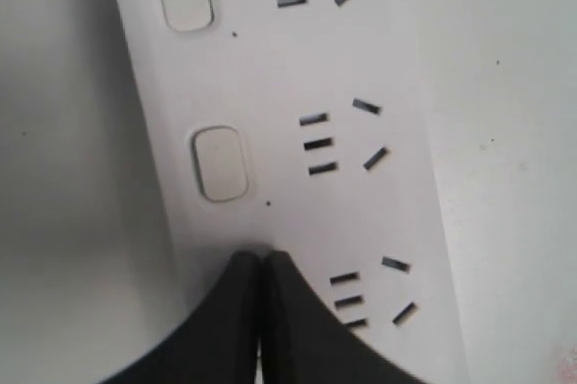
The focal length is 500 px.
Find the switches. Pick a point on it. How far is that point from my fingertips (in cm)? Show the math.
Where the fingertips would meet: pixel (259, 312), depth ≈ 12.0 cm
Switches: pixel (219, 164), depth ≈ 11.5 cm
Forward = object depth - fingertip depth = 11.5 - 12.0 = -0.5 cm
Right of the fingertips ≈ -0.9 cm
Down from the fingertips ≈ -3.6 cm
Distance = sqrt(forward^2 + right^2 + down^2) = sqrt((-0.5)^2 + (-0.9)^2 + (-3.6)^2) = 3.7 cm
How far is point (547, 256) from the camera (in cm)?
15.4
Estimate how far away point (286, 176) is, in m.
0.119
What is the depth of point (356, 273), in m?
0.124
